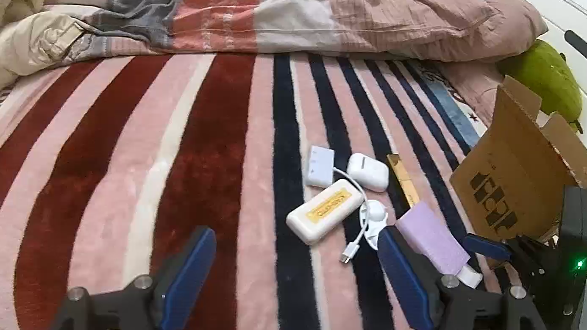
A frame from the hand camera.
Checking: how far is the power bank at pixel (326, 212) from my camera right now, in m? About 0.233 m.
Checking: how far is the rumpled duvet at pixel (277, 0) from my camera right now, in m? About 0.428 m.
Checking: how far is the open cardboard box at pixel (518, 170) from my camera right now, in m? About 0.212 m.
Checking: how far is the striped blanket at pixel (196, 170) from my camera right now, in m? About 0.249 m.
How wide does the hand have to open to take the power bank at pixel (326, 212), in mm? Around 34 mm, I'd say.
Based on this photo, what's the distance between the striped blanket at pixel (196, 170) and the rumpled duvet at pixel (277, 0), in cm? 36.7 cm
